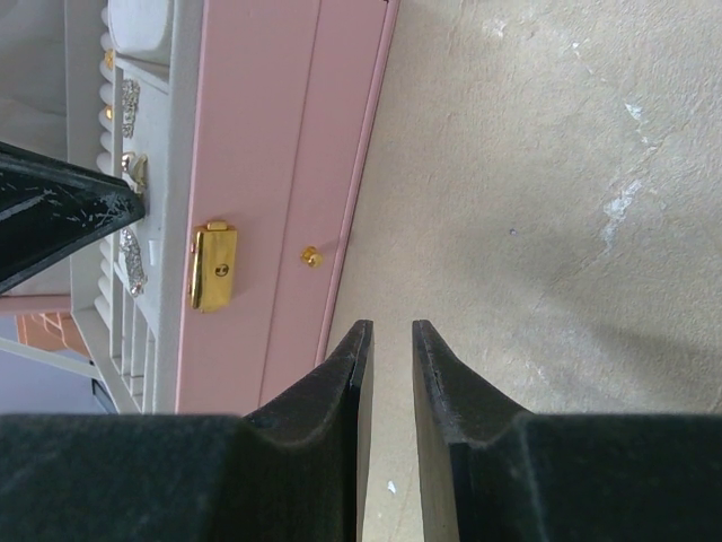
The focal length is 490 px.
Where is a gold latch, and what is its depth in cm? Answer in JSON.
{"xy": [217, 236], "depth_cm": 18.4}
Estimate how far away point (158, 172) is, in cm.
20.1
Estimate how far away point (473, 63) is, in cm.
17.5
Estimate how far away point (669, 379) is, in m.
0.138
